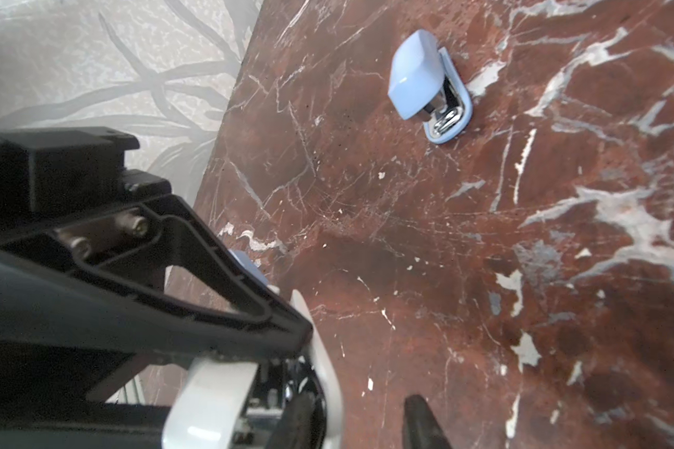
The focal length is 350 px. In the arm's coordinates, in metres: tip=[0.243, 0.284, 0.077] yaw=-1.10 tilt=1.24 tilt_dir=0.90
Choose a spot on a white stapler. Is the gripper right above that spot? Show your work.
White stapler: pixel (207, 416)
Going straight down, the gripper lands at: (348, 410)
Error right in the picture ≈ -0.013 m
Error up in the picture ≈ -0.002 m
Picture right, in the arm's axes = (cos(yaw), sin(yaw)) = (cos(-1.10), sin(-1.10)) = (0.454, -0.891)
Picture up, in the arm's axes = (-sin(yaw), cos(yaw)) = (0.891, 0.454)
Move = error right × picture right + error up × picture up = -0.013 × (0.454, -0.891) + (-0.002) × (0.891, 0.454) = (-0.008, 0.011) m
Target = tip + move = (0.243, 0.284) + (-0.008, 0.011) = (0.235, 0.295) m
Length of the move = √((-0.008)² + 0.011²) = 0.014 m
Lined up (within 0.02 m)? 0.014 < 0.02, so yes
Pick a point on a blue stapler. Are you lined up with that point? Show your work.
Blue stapler: pixel (429, 93)
Going straight down, the gripper lands at: (348, 410)
Error right in the picture ≈ 0.019 m
Error up in the picture ≈ 0.125 m
Picture right, in the arm's axes = (cos(yaw), sin(yaw)) = (cos(-1.10), sin(-1.10)) = (0.454, -0.891)
Picture up, in the arm's axes = (-sin(yaw), cos(yaw)) = (0.891, 0.454)
Move = error right × picture right + error up × picture up = 0.019 × (0.454, -0.891) + 0.125 × (0.891, 0.454) = (0.120, 0.040) m
Target = tip + move = (0.243, 0.284) + (0.120, 0.040) = (0.363, 0.324) m
Length of the move = √(0.120² + 0.040²) = 0.126 m
Lined up (within 0.02 m)? 0.126 ≥ 0.02, so no
